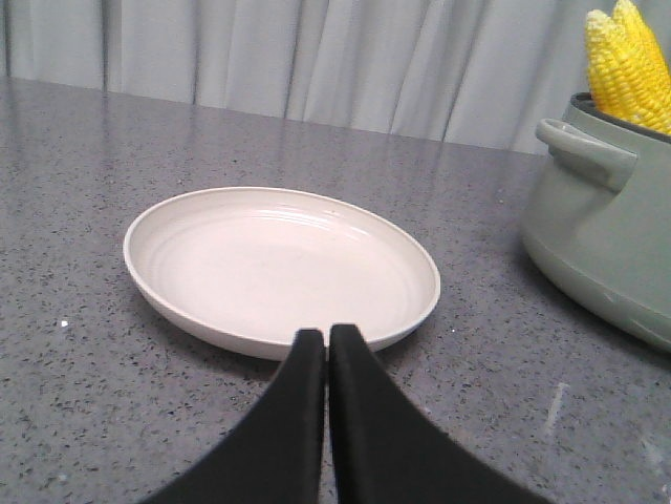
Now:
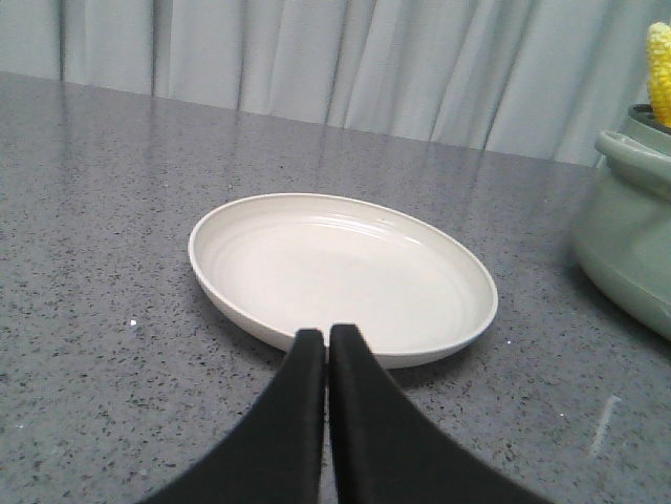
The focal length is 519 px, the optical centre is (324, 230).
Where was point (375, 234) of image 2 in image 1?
[325, 227]
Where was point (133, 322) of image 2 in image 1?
[64, 323]
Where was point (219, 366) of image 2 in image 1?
[153, 366]
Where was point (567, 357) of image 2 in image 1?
[510, 343]
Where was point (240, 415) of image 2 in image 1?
[172, 414]
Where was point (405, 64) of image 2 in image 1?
[362, 56]
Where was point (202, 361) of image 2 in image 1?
[135, 361]
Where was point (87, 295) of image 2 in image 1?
[17, 296]
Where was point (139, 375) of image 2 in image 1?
[66, 377]
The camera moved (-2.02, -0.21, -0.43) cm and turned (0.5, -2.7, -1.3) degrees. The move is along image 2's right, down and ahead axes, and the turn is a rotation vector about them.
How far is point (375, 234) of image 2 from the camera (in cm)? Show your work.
In image 1: (325, 227)
Lens distortion: small
With the camera's turn undone = (325, 227) rotated by (-0.5, 2.7, 1.3) degrees = (349, 232)
Parallax in x = 349 - 375 = -26 px
Pixels from centre = 349 - 324 = 25 px
Depth = (focal length * move right - pixels from centre * move ahead) / parallax = (519 * (-2.02) - 25 * (-0.43)) / (-26) = (-1048.38 - (-10.75)) / (-26) = -1037.63 / (-26) = 39.9 cm
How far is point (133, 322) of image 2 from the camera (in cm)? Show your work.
In image 1: (64, 323)
Lens distortion: small
With the camera's turn undone = (64, 323) rotated by (-0.5, 2.7, 1.3) degrees = (92, 320)
Parallax in x = 92 - 133 = -41 px
Pixels from centre = 92 - 324 = -232 px
Depth = (focal length * move right - pixels from centre * move ahead) / parallax = (519 * (-2.02) - (-232) * (-0.43)) / (-41) = (-1048.38 - 99.76) / (-41) = -1148.14 / (-41) = 28.0 cm
